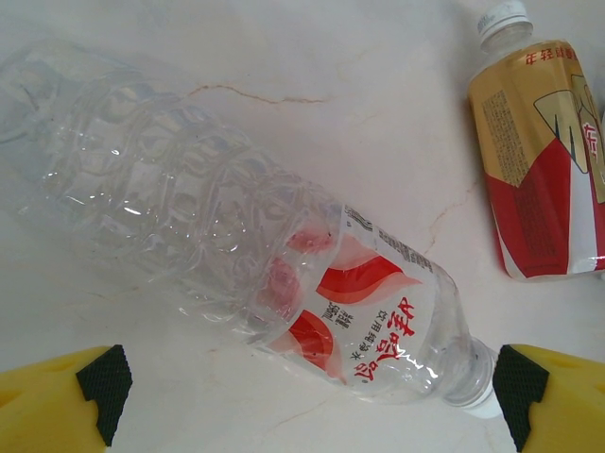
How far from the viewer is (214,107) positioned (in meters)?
0.188

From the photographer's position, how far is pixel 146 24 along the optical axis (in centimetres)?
18.3

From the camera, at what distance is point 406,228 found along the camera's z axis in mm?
222

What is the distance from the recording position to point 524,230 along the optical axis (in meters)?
0.224

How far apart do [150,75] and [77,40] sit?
33mm

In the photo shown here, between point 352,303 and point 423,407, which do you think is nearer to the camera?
point 352,303

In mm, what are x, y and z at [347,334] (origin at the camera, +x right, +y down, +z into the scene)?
(15, 36, 123)

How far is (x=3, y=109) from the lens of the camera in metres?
0.098

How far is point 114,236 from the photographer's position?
0.352 feet

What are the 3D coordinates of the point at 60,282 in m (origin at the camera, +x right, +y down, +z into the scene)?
(-0.095, 0.022, 0.144)

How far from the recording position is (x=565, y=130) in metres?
0.207

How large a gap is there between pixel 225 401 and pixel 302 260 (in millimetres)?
82

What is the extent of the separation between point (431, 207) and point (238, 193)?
155 mm

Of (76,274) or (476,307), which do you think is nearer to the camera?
(76,274)

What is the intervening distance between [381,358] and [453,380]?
0.149 ft

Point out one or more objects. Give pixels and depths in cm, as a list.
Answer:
- red-and-white bottle (285, 274): 11.9 cm

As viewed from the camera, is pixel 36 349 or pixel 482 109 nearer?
pixel 36 349

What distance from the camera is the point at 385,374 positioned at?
0.130m
